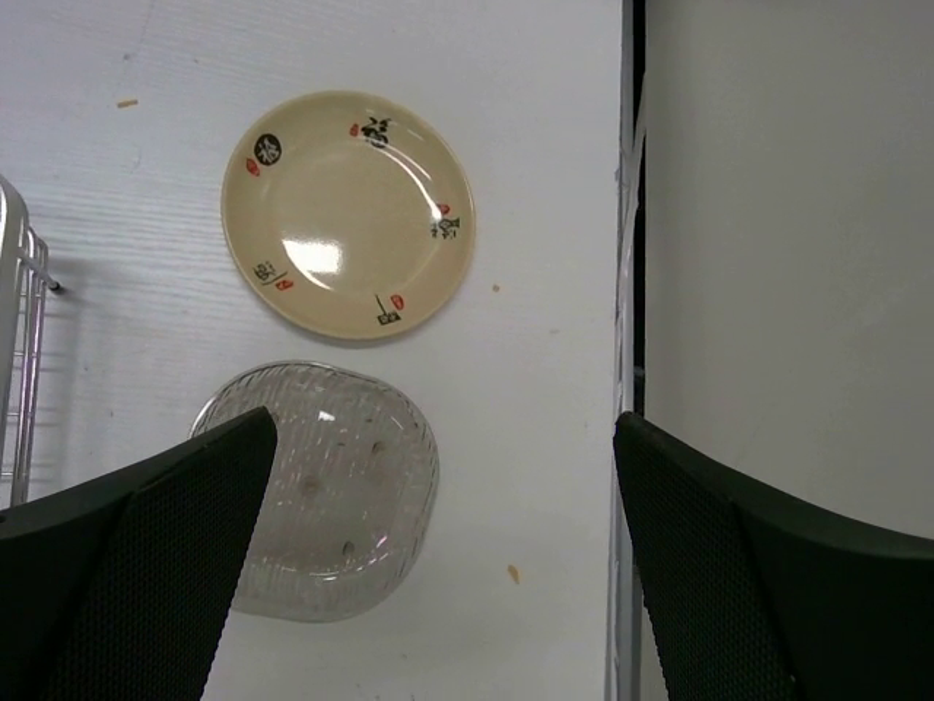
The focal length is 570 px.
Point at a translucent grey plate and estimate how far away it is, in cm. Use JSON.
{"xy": [345, 514], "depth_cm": 35.2}
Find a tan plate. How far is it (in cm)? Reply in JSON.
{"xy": [348, 205], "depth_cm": 36.1}
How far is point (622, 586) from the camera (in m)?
0.414
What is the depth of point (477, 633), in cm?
37.7
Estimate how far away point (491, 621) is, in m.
0.380
